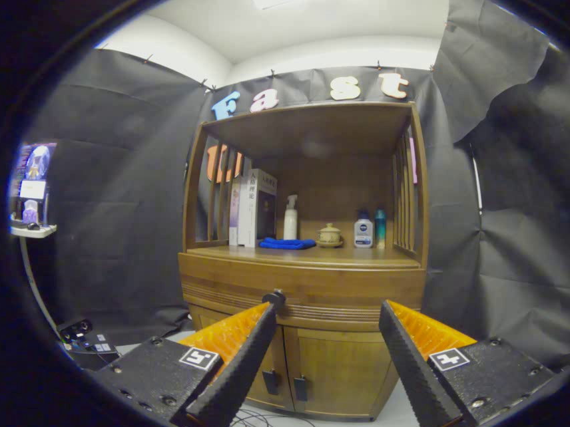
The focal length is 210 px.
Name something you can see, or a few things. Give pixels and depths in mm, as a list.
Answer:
- drawer [305, 290]: 377 mm
- blue cloth [287, 243]: 631 mm
- small dark knob [274, 298]: 356 mm

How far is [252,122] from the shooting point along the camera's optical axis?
20.61 inches

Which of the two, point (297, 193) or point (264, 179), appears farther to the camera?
point (297, 193)

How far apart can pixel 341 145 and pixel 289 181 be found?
24.9 centimetres

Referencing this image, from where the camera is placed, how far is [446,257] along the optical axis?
2.449ft

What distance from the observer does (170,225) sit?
1.269 m

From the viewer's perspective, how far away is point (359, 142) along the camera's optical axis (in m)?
0.596

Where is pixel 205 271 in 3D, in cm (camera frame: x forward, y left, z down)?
(46.3, 19.3, 14.9)

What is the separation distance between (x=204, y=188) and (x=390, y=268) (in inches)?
52.21

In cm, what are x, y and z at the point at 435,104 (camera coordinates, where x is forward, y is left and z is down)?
(81.2, -78.0, -72.3)

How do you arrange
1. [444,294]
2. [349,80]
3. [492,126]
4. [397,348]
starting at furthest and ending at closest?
1. [349,80]
2. [444,294]
3. [492,126]
4. [397,348]

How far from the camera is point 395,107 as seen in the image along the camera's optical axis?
1.218 ft

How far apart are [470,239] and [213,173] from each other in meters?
1.066

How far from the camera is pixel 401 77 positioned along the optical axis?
36.41 inches

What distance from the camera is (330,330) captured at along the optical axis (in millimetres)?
355

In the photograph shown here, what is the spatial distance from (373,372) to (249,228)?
1.868 feet

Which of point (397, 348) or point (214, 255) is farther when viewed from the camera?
point (214, 255)

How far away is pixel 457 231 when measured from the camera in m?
0.723
